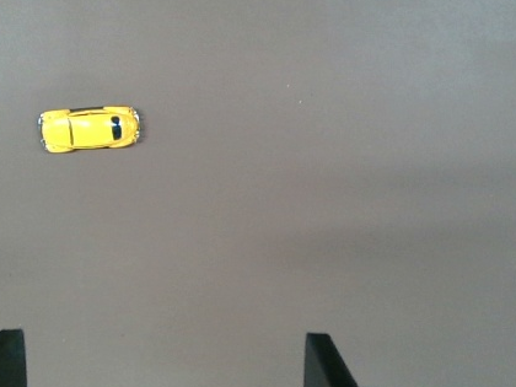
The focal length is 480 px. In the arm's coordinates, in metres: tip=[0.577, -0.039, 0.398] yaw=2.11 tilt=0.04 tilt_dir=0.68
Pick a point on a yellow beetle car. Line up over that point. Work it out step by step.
Yellow beetle car: pixel (87, 128)
Where the gripper would land: (186, 167)
Gap right in the picture ≈ -0.105 m
Gap up in the picture ≈ 0.049 m
Picture right, in the arm's axes = (cos(yaw), sin(yaw)) = (cos(2.11), sin(2.11)) = (-0.513, 0.858)
Picture up, in the arm's axes = (-sin(yaw), cos(yaw)) = (-0.858, -0.513)
Move = gap right × picture right + gap up × picture up = -0.105 × (-0.513, 0.858) + 0.049 × (-0.858, -0.513) = (0.012, -0.115) m
New position = tip + move = (0.577, -0.039) + (0.012, -0.115) = (0.589, -0.154) m
Length of the move = √(0.012² + (-0.115)²) = 0.116 m
Lined up before the move (within 0.02 m)? 0.116 ≥ 0.02, so no
